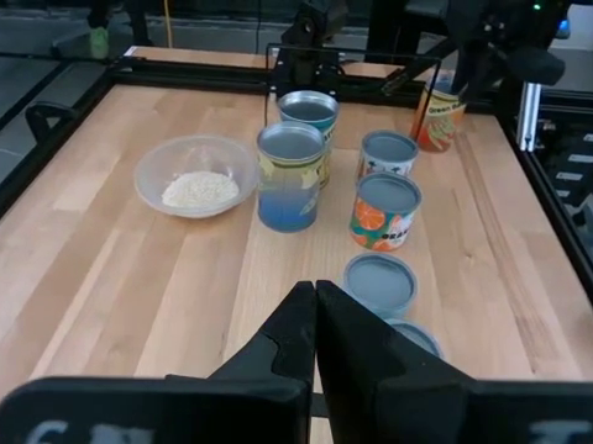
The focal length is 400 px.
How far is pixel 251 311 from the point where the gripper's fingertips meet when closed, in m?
0.27

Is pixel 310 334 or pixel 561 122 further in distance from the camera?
pixel 561 122

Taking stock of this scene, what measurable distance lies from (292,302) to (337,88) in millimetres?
703

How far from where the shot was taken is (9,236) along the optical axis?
0.47 meters

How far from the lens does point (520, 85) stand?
691 millimetres

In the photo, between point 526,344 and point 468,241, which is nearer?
point 526,344

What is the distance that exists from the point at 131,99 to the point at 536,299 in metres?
0.70

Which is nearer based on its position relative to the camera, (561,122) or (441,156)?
(441,156)

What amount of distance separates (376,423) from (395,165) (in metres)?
0.42

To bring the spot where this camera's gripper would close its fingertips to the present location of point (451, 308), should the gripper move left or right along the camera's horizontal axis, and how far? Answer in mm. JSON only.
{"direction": "right", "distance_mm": 163}

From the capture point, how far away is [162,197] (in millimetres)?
517

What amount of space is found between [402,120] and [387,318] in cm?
46.4

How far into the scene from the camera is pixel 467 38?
1.689ft

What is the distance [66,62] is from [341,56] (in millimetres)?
2539

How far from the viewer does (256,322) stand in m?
0.36

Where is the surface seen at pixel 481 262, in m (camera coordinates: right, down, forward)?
(0.221, 0.048, 0.491)

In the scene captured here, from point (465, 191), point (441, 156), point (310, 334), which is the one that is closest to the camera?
point (310, 334)

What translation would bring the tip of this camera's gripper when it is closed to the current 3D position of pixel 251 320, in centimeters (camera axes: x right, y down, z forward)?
(-4.5, 6.9, 25.2)

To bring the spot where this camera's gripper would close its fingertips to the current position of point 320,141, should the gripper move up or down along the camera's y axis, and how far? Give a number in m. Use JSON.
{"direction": "up", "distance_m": 0.100}

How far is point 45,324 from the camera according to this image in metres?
0.39

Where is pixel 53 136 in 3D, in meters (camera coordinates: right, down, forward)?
(-0.374, -0.132, 0.593)

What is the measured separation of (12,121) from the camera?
213.6 cm

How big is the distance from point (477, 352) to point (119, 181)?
19.35 inches

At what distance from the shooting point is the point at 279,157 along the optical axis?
0.38 metres

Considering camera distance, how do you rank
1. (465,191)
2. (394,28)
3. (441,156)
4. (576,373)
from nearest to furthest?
(576,373) < (465,191) < (441,156) < (394,28)

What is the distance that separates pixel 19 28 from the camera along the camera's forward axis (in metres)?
3.04

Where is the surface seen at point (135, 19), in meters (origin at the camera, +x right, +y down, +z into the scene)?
(-0.878, -1.106, 2.125)
